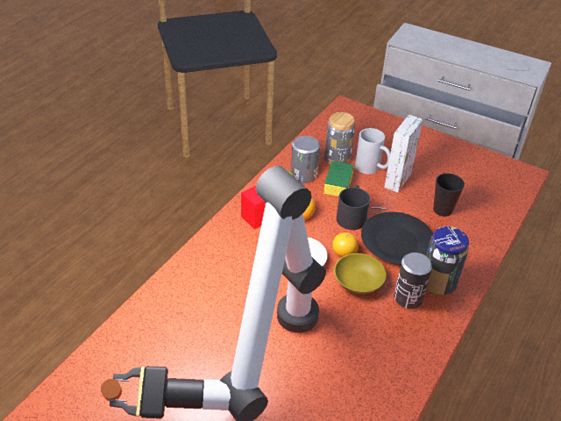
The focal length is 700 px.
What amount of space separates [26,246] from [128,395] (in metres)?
1.462

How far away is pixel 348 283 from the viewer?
1.625 m

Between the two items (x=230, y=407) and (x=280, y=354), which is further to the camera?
(x=280, y=354)

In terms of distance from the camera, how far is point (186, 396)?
127.0cm

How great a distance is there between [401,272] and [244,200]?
435mm

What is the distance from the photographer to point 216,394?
4.186 feet

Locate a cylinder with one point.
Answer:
[111,389]

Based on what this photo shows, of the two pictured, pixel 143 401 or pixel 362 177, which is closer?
pixel 143 401

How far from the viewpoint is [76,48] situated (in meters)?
3.753

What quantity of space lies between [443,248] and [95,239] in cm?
159.8

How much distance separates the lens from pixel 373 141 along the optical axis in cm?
193.2

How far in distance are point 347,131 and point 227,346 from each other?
2.269 ft

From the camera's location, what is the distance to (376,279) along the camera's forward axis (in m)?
1.631

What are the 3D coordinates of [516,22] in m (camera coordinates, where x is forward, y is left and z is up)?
(4.170, -1.405, 1.118)

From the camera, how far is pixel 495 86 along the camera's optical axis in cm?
253.2

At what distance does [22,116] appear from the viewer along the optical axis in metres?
3.286

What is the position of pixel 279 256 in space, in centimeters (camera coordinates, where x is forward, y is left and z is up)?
(125.0, 0.2, -8.2)

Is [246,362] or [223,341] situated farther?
[223,341]

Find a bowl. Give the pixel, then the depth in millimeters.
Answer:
[359, 273], 1651 millimeters
